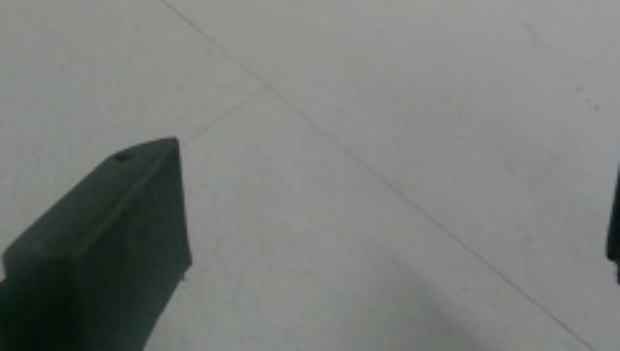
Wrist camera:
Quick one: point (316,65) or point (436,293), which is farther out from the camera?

Point (316,65).

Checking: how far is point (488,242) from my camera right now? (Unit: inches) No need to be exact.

6 inches.

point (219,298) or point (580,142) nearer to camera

Point (219,298).

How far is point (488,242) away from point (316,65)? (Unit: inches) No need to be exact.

3 inches.

